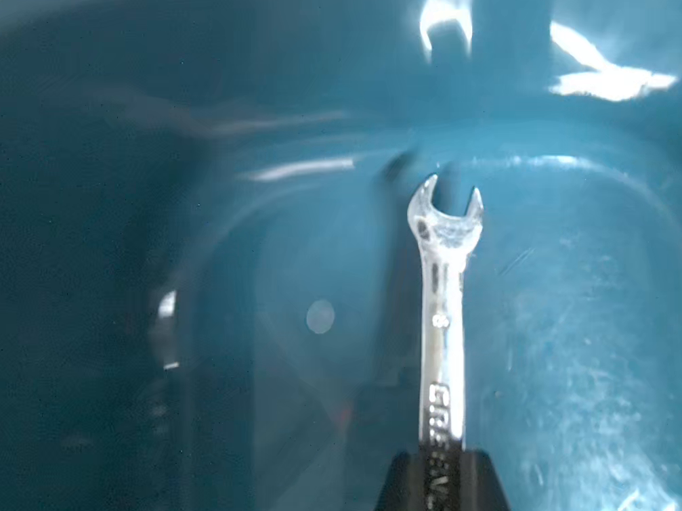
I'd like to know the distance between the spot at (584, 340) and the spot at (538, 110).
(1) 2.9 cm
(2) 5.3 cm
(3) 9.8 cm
2

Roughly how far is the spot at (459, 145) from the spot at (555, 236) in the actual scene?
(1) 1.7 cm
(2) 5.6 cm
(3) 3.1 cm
3

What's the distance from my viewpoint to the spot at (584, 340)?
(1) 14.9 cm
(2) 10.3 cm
2

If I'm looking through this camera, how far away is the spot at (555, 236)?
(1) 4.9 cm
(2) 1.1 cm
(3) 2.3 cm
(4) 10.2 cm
4

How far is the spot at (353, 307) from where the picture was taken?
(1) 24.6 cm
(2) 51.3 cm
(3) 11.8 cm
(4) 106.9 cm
3

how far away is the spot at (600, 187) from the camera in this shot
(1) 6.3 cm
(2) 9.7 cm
2

